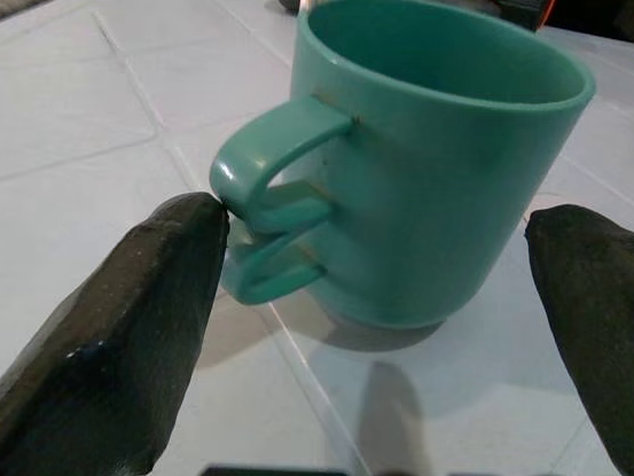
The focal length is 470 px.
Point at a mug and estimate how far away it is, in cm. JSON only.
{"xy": [428, 116], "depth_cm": 9.8}
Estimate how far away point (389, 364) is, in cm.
15.6
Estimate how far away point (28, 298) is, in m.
0.155
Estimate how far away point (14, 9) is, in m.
0.345
